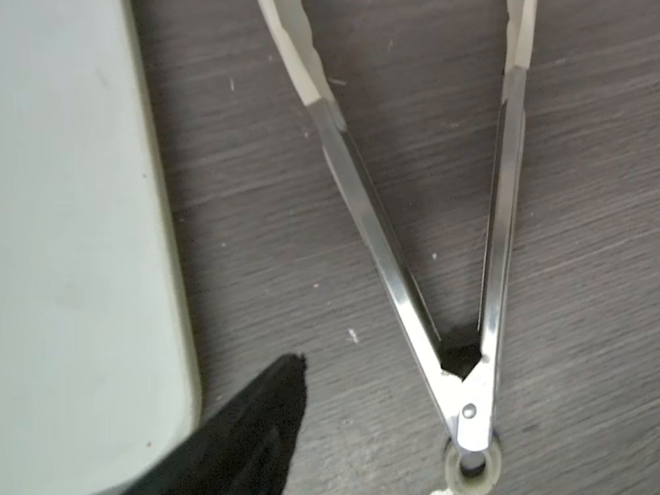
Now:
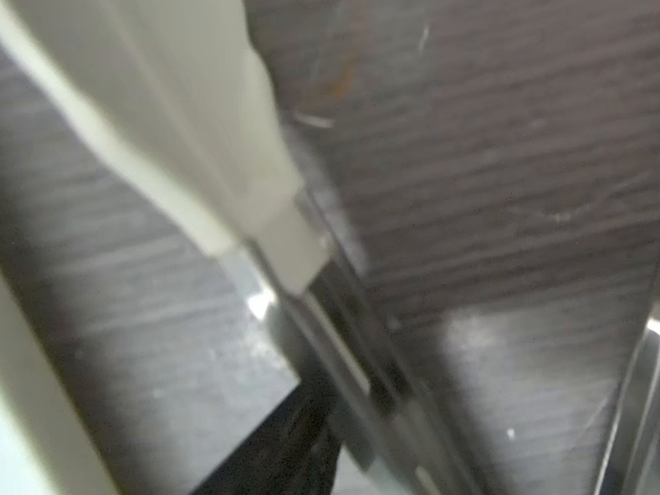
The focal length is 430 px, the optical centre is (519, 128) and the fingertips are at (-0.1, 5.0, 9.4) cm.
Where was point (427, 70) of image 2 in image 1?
[391, 58]
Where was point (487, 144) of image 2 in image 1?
[416, 91]
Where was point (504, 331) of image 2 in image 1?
[428, 189]
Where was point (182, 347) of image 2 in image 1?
[245, 211]
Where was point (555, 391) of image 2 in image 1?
[457, 225]
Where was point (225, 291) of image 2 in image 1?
[277, 174]
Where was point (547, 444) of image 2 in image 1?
[455, 262]
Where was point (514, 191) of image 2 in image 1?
[430, 113]
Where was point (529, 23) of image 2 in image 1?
[435, 39]
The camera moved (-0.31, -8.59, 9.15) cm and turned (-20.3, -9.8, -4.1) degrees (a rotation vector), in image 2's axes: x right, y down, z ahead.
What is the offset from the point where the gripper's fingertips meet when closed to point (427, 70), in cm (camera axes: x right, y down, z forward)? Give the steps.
Same point in image 1: (391, 58)
Lens distortion: small
Corrected for the turn = (391, 58) rotated by (20.3, 9.8, 4.1) degrees = (469, -117)
Disparity in y = -117 - 70 = -187 px
Pixels from centre = -117 - 128 = -245 px
Depth = (focal length * move down - pixels from centre * move ahead) / disparity = (430 * (-8.59) - (-245) * 9.15) / (-187) = (-3693.7 - (-2241.75)) / (-187) = -1451.95 / (-187) = 7.8 cm
Right of the camera = (x - centre x) * depth / focal length = (427 - 519) * 7.8 / 430 = -1.7 cm
Down from the camera = (y - centre y) * depth / focal length = (70 - 128) * 7.8 / 430 = -1.1 cm
From the fingertips = (right, down, depth) - fingertips = (-1.7, -1.1, 7.8) - (-0.1, 5.0, 9.4) = (-1.6, -6.1, -1.6) cm
Between the fingers? no
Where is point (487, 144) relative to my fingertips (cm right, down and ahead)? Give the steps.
Same point in image 1: (416, 91)
Lens distortion: small
Corrected for the turn = (416, 91) rotated by (20.3, 9.8, 4.1) degrees = (494, -77)
Disparity in y = -77 - 144 = -221 px
Pixels from centre = -77 - 128 = -205 px
Depth = (focal length * move down - pixels from centre * move ahead) / disparity = (430 * (-8.59) - (-205) * 9.15) / (-221) = (-3693.7 - (-1875.75)) / (-221) = -1817.95 / (-221) = 8.2 cm
Right of the camera = (x - centre x) * depth / focal length = (487 - 519) * 8.2 / 430 = -0.6 cm
Down from the camera = (y - centre y) * depth / focal length = (144 - 128) * 8.2 / 430 = 0.3 cm
From the fingertips = (right, down, depth) - fingertips = (-0.6, 0.3, 8.2) - (-0.1, 5.0, 9.4) = (-0.5, -4.7, -1.2) cm
Between the fingers? no
